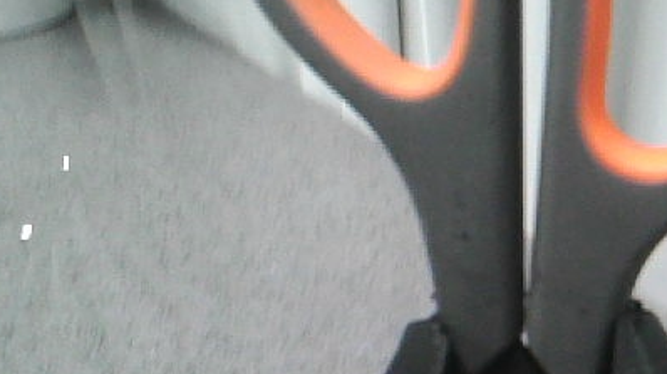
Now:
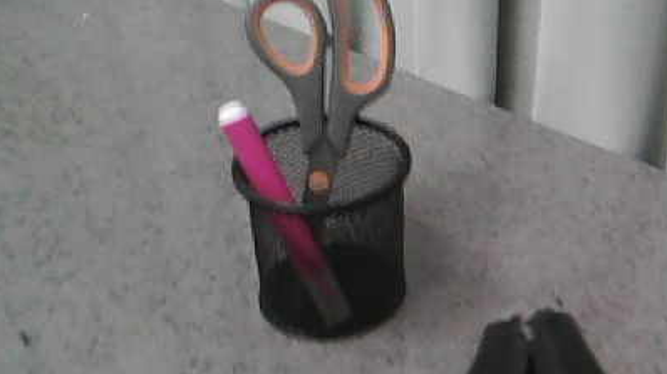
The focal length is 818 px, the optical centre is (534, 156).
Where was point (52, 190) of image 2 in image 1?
out of view
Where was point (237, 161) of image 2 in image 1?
out of view
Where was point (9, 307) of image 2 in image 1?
out of view
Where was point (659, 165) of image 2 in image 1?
out of view
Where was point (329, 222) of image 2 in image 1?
out of view
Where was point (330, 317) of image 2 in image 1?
out of view
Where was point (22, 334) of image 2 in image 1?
out of view
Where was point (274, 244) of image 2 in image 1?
out of view
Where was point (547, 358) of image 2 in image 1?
on the gripper
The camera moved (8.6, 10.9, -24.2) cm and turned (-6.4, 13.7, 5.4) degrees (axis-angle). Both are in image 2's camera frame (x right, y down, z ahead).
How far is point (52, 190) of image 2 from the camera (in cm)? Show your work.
Same point in image 1: out of view, so can't triangulate
Depth by eye ~ 53.7 cm
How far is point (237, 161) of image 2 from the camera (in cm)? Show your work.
Same point in image 1: out of view, so can't triangulate
Depth by eye ~ 41.9 cm
